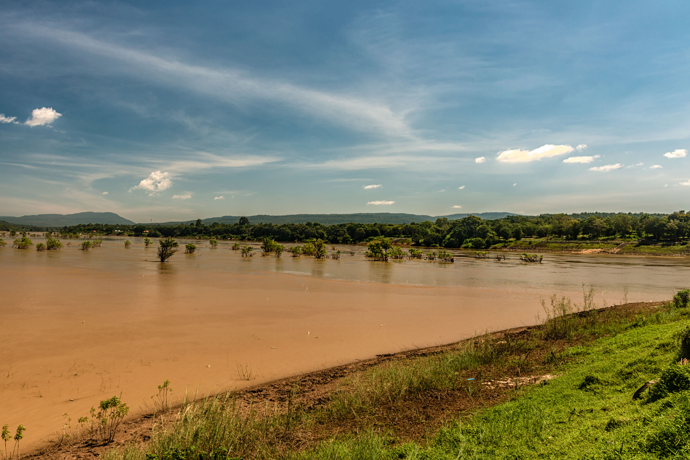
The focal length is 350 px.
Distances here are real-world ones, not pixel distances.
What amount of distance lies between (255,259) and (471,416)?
1798 inches

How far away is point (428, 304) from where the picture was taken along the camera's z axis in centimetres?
1931

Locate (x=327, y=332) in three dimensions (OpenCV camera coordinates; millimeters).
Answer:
(-677, 3954, 13414)

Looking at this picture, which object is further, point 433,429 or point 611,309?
point 611,309

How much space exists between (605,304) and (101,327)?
24.0 metres

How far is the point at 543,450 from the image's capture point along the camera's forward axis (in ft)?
14.6

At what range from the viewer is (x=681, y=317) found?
1116 cm

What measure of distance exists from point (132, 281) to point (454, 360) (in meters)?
23.0

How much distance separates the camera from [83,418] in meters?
5.89

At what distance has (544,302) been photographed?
18.6m

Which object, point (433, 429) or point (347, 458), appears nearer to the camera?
point (347, 458)

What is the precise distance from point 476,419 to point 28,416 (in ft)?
27.7

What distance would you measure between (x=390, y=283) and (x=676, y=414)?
80.1 feet

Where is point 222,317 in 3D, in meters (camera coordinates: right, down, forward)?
(-5.26, 3.77, 14.88)

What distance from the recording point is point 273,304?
1802cm

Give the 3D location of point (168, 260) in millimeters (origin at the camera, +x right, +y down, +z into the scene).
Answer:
(-21591, 3761, 42312)

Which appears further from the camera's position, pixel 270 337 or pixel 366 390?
pixel 270 337

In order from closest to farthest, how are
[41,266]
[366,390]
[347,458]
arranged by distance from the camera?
[347,458]
[366,390]
[41,266]

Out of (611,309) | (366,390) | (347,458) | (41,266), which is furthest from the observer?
(41,266)

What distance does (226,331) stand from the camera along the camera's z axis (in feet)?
42.5

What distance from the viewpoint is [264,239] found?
61.1 m

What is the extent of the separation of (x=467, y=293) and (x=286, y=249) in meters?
57.0

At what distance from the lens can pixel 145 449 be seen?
16.7ft
